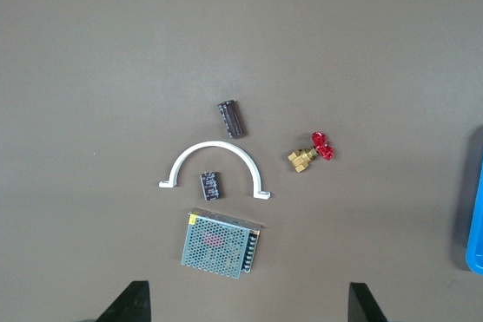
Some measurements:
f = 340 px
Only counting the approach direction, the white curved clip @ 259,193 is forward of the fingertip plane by 0.429 m.
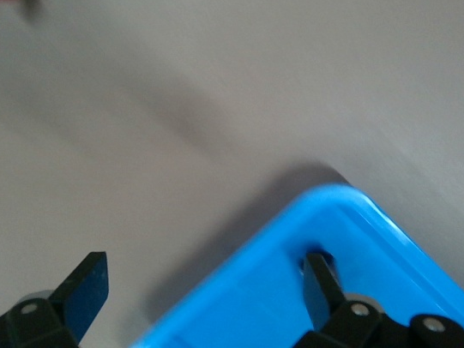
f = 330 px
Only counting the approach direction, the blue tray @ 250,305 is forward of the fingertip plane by 0.125 m.
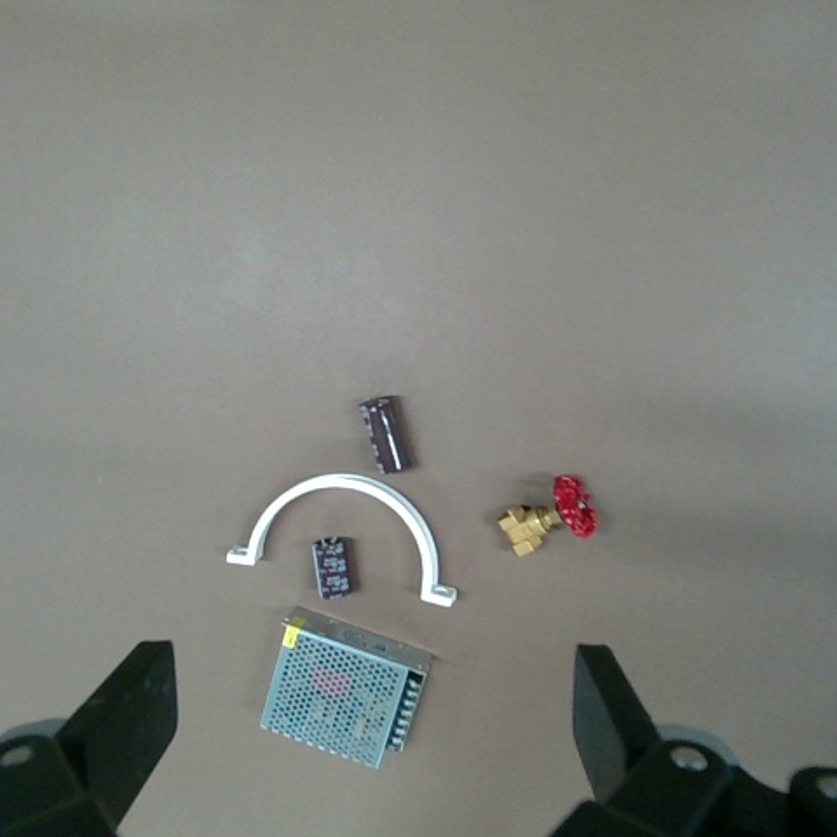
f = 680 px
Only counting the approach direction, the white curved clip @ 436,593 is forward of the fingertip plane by 0.392 m.
